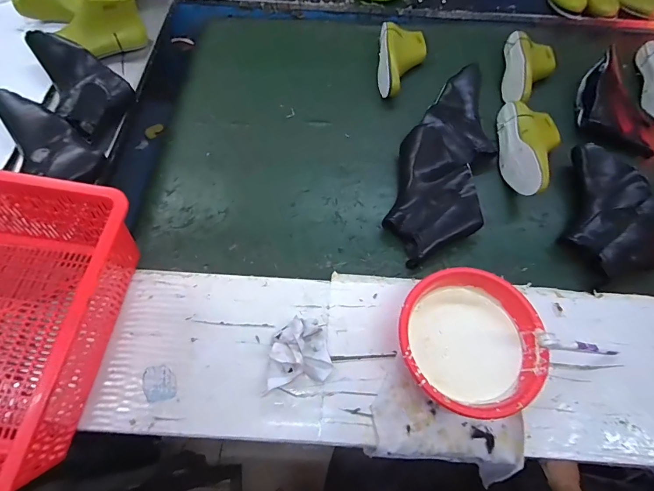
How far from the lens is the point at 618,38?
0.92m

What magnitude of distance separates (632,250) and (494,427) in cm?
39.5

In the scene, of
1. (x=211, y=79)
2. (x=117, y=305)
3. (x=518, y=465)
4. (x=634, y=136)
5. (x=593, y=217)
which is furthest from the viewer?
(x=211, y=79)

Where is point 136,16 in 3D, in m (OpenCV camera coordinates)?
(-0.425, -0.512, 0.786)

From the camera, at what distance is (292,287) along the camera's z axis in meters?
0.56

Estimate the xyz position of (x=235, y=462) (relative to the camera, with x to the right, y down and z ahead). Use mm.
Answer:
(-286, 679, 1099)

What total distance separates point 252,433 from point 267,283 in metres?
0.21

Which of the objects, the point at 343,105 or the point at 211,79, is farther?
the point at 211,79

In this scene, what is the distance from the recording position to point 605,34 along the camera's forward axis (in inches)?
35.85

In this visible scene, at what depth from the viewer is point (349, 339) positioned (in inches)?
20.89

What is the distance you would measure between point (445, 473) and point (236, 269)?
46.2 centimetres

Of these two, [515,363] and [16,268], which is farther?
[16,268]

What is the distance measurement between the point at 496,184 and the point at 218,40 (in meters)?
0.79

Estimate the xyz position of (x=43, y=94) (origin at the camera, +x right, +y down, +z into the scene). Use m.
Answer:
(-0.580, -0.310, 0.720)

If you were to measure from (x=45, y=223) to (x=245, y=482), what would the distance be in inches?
37.17

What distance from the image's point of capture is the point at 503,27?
914mm

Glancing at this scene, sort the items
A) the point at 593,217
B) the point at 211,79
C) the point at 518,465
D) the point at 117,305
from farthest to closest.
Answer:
the point at 211,79 > the point at 593,217 > the point at 117,305 > the point at 518,465

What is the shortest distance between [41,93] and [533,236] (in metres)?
1.01

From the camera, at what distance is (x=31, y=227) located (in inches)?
21.89

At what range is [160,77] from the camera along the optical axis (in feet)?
3.33

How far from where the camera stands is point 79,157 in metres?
0.64

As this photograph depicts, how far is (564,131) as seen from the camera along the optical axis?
0.78m

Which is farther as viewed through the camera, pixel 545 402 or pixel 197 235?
pixel 197 235
